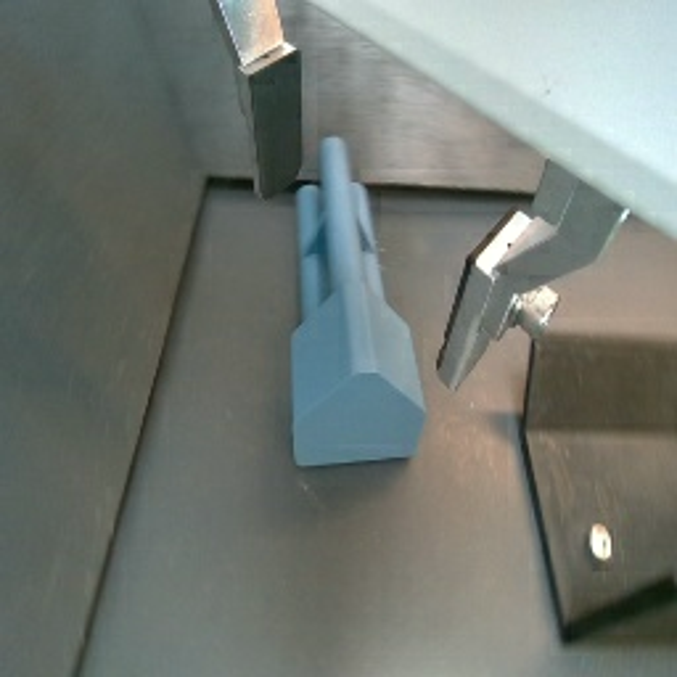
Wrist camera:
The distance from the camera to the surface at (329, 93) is 30 cm.
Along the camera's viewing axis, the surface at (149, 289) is 24 cm out.
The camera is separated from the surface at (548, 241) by 9 cm.
